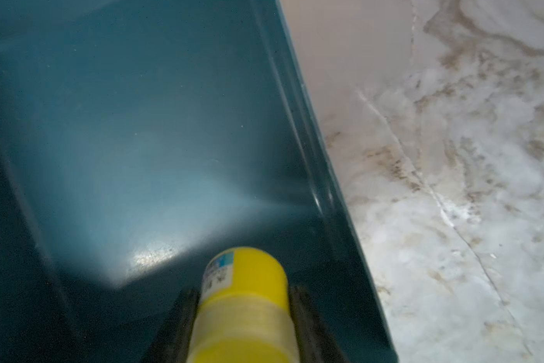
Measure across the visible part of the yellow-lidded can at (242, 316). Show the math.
Physical size ≈ 2.9 cm
Edge pixels: (196, 316), (290, 316)
Size in the image = 290 - 196 = 94 px
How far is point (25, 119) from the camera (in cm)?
16.0
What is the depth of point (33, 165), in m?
0.16
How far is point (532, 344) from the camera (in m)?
0.14
